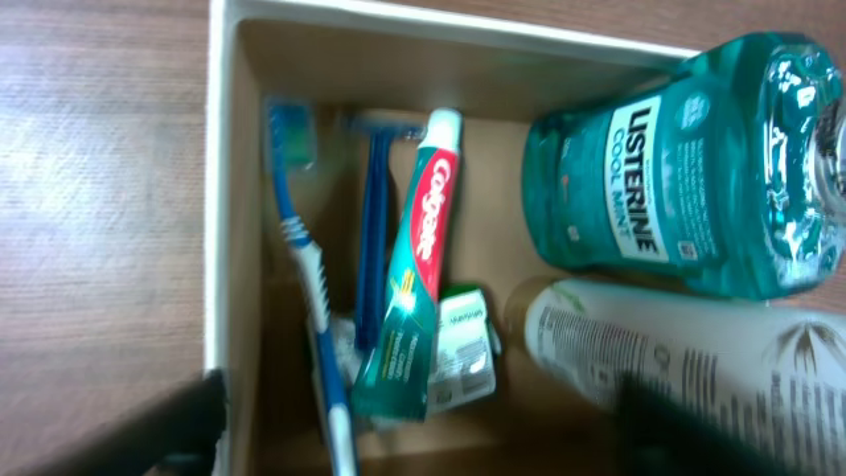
Along the tool axis, the toothpaste tube at x=389, y=389 sits beyond the tool tip by 6.5 cm.
The approach depth from the fingertips to the blue toothbrush at x=321, y=335 is about 7.2 cm.
For alignment with the blue toothbrush at x=321, y=335, the direction of travel is left.
Measured against the claw, the toothpaste tube at x=389, y=389 lies left.
